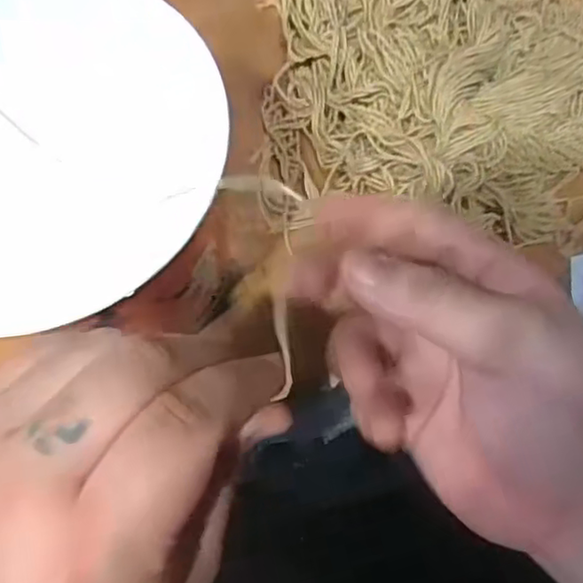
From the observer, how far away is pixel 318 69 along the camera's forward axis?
395 mm

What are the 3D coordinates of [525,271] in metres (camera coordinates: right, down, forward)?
(0.088, -0.007, 0.233)

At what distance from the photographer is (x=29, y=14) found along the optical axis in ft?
0.926

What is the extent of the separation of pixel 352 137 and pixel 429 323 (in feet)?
0.627

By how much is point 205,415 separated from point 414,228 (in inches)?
4.89

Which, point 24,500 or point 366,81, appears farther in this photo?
point 366,81

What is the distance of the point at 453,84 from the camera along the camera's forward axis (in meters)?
0.357

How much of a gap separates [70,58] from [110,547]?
0.203 meters

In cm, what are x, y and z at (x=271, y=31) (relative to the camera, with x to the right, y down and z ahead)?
(-1.2, -16.9, 42.7)

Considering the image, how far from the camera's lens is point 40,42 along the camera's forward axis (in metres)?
0.281

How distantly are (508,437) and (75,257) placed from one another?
16.9 centimetres

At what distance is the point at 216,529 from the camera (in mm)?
206

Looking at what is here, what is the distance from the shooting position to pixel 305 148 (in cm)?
39.6

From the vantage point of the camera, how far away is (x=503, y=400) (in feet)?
0.653

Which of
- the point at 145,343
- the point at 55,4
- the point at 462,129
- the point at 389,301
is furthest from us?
the point at 462,129

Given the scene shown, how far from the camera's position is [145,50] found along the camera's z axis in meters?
0.272

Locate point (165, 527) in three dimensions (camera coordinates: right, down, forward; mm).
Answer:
(-32, 61, 168)

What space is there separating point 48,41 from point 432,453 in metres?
0.232

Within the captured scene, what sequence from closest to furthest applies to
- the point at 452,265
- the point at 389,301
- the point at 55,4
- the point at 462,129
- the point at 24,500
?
1. the point at 24,500
2. the point at 389,301
3. the point at 452,265
4. the point at 55,4
5. the point at 462,129

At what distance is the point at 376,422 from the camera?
0.731ft

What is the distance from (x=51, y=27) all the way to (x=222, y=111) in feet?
0.279

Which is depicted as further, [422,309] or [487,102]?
[487,102]
